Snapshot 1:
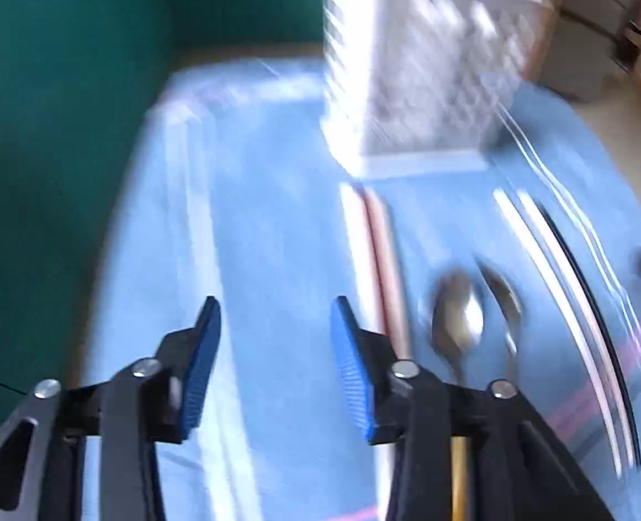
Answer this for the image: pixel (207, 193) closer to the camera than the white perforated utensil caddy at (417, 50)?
No

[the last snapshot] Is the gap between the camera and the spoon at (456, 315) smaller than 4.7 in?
No

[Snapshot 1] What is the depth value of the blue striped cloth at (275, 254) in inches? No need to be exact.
8 in

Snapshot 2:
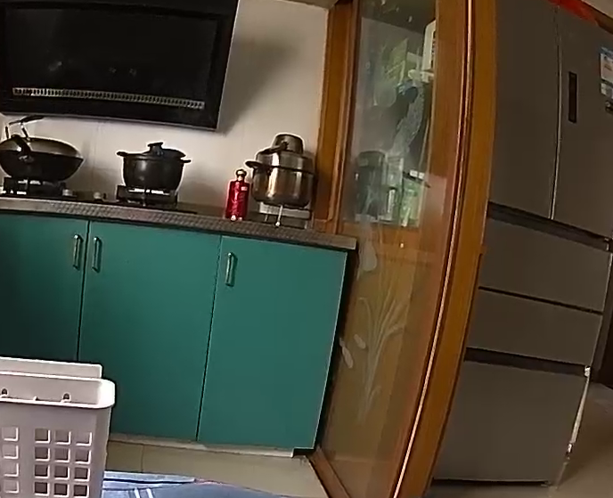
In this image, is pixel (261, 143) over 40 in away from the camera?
Yes

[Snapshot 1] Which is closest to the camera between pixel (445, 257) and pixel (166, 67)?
Pixel (445, 257)

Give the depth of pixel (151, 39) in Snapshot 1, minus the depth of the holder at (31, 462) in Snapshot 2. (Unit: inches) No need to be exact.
20 in

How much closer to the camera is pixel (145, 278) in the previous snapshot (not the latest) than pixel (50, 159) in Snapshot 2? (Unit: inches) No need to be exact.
61 in

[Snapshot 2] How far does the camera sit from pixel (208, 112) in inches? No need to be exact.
83 in

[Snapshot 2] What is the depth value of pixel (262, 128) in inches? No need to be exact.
90 in

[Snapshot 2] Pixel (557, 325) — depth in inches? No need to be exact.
75 in

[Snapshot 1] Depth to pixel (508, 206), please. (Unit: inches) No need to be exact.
10 in

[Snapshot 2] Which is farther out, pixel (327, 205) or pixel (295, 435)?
Pixel (327, 205)

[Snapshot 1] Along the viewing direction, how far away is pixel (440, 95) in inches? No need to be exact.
8 in

